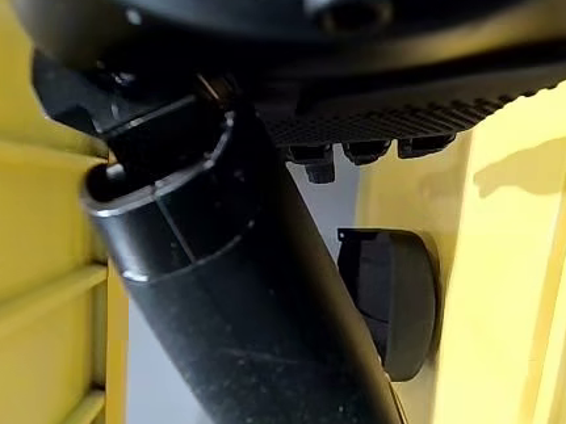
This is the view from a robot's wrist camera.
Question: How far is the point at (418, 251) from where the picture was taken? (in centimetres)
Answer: 31.2 centimetres

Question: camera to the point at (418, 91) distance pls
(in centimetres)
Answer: 6.4 centimetres

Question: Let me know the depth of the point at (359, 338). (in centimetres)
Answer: 6.9 centimetres

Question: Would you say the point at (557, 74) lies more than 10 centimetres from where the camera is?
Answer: no

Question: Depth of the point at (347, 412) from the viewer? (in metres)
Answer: 0.066 metres

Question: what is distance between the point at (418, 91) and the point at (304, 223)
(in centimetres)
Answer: 2.8 centimetres

